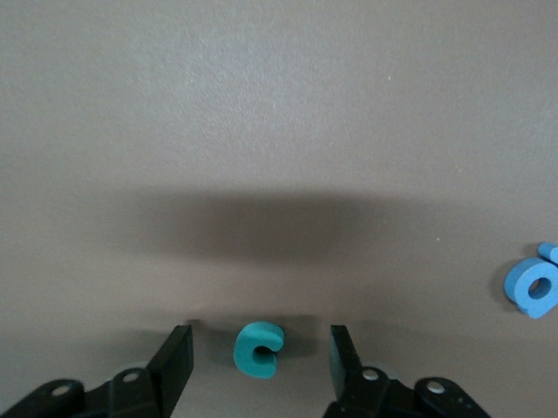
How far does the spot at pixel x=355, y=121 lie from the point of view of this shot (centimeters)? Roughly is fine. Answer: Close to 15 centimeters.
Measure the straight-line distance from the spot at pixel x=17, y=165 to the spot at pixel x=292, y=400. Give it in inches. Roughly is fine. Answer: Straight line: 7 inches.
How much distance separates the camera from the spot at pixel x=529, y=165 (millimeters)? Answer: I'd estimate 156 millimeters.
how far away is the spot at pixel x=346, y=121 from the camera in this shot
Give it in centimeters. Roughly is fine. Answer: Approximately 15 centimeters.
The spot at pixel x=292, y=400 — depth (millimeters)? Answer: Close to 171 millimeters.
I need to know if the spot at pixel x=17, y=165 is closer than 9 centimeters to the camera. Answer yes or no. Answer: No.
